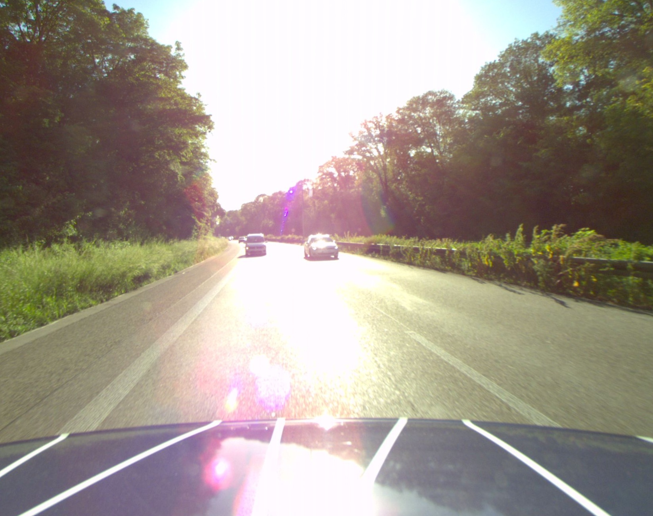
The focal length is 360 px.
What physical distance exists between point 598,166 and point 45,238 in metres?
33.2

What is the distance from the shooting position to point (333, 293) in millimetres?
10365

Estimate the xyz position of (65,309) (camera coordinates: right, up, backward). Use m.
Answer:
(-5.97, -1.18, -7.60)

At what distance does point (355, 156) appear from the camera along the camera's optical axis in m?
75.6

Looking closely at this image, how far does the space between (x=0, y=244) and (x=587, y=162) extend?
35858 millimetres

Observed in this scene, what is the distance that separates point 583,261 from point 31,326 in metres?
11.2

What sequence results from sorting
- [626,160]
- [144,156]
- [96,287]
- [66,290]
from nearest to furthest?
[66,290] < [96,287] < [144,156] < [626,160]

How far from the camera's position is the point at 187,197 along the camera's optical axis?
33398 millimetres

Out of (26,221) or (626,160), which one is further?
(626,160)

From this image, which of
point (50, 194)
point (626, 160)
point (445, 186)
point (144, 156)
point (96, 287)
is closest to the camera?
point (96, 287)

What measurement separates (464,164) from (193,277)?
39.7 meters

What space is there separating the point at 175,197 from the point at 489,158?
3221 cm

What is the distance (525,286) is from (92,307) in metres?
11.0

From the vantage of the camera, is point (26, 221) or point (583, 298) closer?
point (583, 298)

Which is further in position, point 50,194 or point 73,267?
point 50,194

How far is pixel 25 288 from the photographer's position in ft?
21.2

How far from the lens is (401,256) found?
65.7ft

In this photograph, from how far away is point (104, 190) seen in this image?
57.8ft

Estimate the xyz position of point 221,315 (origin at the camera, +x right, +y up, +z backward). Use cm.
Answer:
(-236, -124, -774)

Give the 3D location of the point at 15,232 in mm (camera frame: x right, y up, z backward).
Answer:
(-10369, 824, -10732)

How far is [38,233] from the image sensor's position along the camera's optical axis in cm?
1232

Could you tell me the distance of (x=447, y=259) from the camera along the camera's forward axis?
13821mm

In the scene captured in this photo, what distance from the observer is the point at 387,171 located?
249 ft
